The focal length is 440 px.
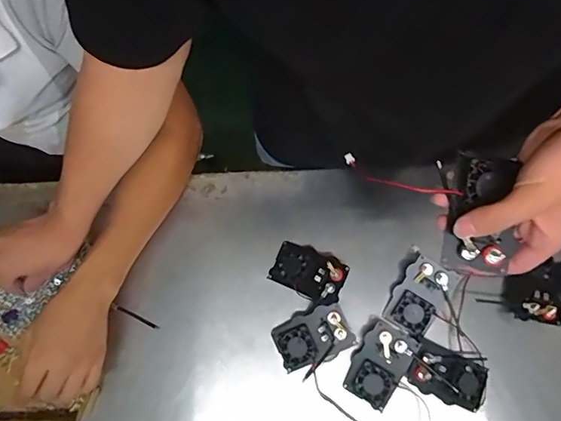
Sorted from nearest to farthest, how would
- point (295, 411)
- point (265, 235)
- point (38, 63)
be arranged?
point (38, 63), point (295, 411), point (265, 235)

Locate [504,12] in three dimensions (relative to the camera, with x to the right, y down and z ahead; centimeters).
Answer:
(16.2, -14.4, 32.1)

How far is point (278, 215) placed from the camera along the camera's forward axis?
0.580m

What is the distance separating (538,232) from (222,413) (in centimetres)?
38.8

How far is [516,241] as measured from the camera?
35.8 centimetres

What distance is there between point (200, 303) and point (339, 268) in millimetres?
180

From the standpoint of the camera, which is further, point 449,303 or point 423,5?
point 449,303

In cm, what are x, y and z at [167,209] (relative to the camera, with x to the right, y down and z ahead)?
(-14.4, -0.1, 55.1)

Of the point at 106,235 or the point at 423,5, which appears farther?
the point at 106,235

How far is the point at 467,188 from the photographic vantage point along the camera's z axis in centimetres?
35.6

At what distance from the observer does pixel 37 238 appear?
0.469m

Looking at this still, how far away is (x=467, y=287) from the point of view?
0.545 m

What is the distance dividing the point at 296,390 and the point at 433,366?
0.160 metres

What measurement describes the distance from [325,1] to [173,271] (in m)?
0.371

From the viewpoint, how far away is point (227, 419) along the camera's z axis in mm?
518

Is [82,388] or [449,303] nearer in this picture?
[82,388]

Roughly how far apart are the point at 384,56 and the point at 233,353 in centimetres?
37.8

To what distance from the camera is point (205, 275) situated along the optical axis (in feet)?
1.854

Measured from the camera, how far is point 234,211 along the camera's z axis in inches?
22.96

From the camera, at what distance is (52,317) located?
0.467m

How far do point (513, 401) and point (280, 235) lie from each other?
1.085 ft

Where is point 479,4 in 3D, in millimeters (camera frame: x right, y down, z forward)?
(146, -152, 327)

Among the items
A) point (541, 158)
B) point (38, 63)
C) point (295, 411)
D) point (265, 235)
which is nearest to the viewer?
point (541, 158)
